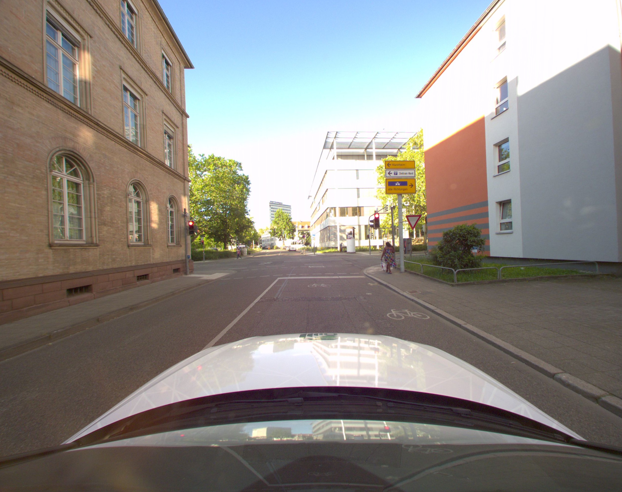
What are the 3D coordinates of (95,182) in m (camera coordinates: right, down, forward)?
(-7.51, -2.08, 7.96)

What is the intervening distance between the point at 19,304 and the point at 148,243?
546 cm

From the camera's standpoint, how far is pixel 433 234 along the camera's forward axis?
16.6m

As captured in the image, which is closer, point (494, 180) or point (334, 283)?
point (334, 283)

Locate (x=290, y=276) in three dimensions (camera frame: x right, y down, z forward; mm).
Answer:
(-1255, 1588, 11919)

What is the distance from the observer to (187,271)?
1395 cm

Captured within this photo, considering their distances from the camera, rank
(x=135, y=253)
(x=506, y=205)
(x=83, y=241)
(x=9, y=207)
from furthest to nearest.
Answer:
1. (x=506, y=205)
2. (x=135, y=253)
3. (x=83, y=241)
4. (x=9, y=207)

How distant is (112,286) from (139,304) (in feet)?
8.24

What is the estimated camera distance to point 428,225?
17022 mm

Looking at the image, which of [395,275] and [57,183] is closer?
[57,183]

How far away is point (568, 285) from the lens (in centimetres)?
647

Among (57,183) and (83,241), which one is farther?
(83,241)

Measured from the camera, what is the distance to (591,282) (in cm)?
668

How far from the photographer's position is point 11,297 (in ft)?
17.7

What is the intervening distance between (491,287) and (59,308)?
40.5 ft

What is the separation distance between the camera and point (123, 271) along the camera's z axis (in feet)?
29.4

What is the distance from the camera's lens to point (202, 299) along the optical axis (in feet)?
24.5

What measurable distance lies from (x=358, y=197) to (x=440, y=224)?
3305 centimetres

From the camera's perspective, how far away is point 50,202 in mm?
6354

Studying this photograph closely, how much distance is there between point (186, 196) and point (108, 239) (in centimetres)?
696

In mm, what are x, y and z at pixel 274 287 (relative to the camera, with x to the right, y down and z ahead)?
(-1515, 1588, 8682)

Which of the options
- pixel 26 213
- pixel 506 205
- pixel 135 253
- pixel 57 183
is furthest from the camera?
pixel 506 205

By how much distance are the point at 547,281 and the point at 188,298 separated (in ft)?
37.2
